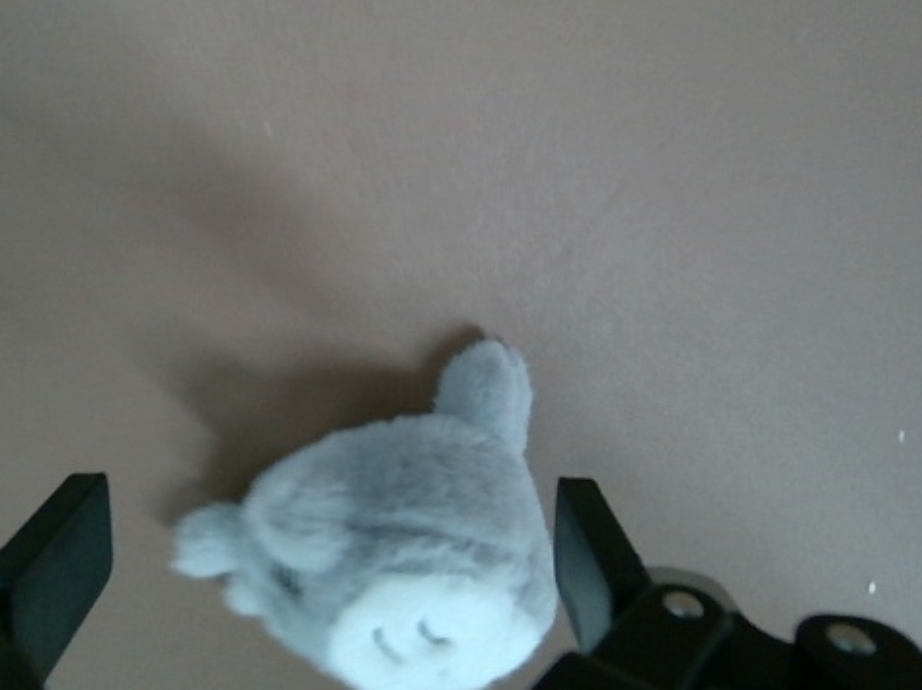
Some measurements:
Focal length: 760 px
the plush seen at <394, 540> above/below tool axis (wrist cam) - Down: 1.8 cm.
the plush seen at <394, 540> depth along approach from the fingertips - 2.5 cm.
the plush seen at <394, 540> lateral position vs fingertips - Right: 1.4 cm.
